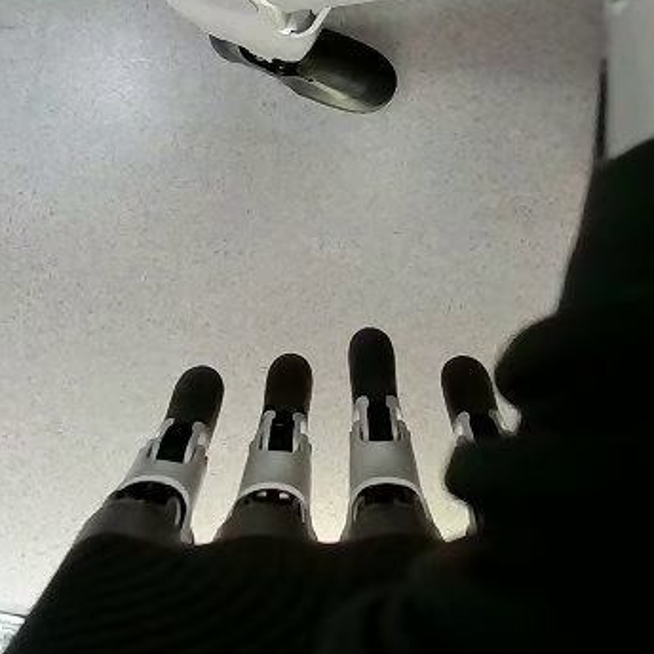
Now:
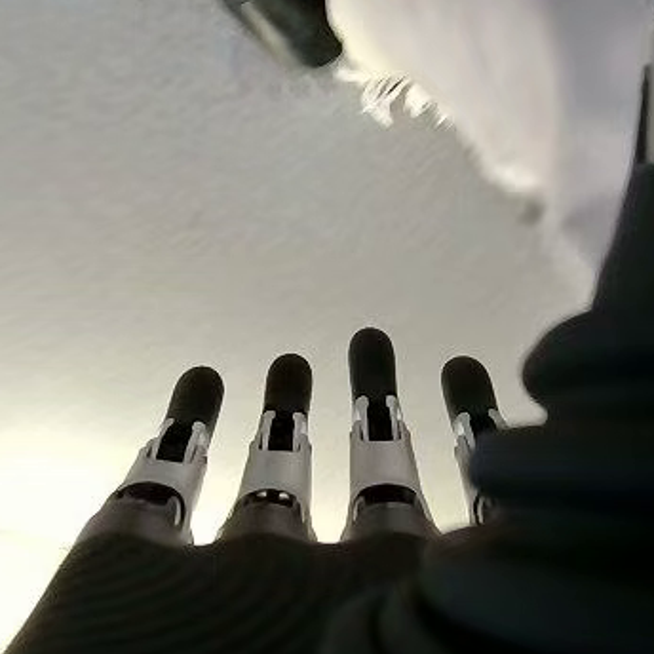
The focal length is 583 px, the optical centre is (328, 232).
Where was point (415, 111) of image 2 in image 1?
out of view
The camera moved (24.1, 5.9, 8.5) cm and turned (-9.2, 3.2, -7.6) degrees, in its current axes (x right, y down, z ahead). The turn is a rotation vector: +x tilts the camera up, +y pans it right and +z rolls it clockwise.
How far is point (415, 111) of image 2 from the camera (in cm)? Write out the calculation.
Match in image 1: out of view, so can't triangulate
Estimated depth ~ 48.8 cm
